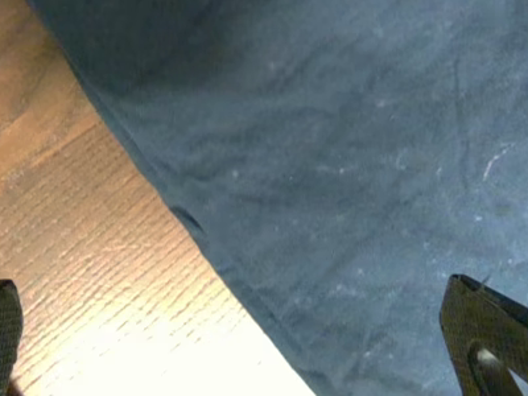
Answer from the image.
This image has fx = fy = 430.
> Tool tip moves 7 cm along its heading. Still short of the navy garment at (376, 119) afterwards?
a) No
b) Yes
b
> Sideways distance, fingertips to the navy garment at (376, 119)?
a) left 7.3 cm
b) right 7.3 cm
b
